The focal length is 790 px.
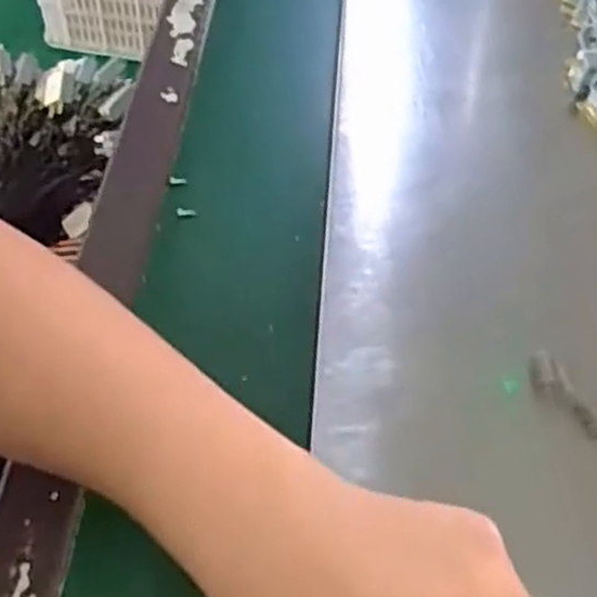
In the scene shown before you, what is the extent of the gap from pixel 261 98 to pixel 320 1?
0.125m

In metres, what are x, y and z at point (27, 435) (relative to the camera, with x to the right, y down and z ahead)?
(-0.106, 0.052, 0.328)

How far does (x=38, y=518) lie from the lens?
379mm

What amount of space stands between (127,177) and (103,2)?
135.3 centimetres

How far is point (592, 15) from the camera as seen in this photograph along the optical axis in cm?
56.4

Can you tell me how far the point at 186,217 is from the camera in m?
0.488

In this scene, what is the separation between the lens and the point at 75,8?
1.712m

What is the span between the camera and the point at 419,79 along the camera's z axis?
1.089m

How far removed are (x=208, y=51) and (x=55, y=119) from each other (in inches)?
16.84

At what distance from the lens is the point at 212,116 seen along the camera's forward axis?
54.0cm

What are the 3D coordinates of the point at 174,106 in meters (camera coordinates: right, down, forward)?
(-0.085, -0.134, 0.545)

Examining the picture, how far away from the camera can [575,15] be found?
58.8 centimetres

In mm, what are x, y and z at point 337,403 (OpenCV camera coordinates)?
(20, 50, 398)

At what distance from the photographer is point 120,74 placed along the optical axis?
902 mm

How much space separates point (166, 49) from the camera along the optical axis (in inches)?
22.67
